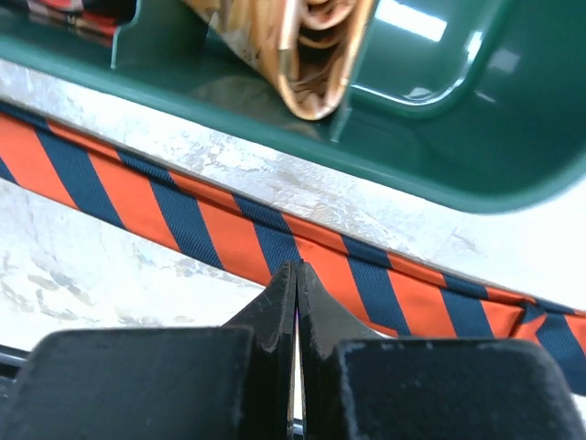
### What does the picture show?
A black gripper points at an orange and navy striped strip of fabric on a worn white surface, beside a green divided container holding a rolled gold item.

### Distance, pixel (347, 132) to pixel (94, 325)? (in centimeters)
About 22.1 cm

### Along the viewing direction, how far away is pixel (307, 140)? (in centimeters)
About 9.4 cm

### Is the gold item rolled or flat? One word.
Rolled

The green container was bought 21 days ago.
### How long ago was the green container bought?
21 days ago

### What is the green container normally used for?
It is used for holding and sorting small items.

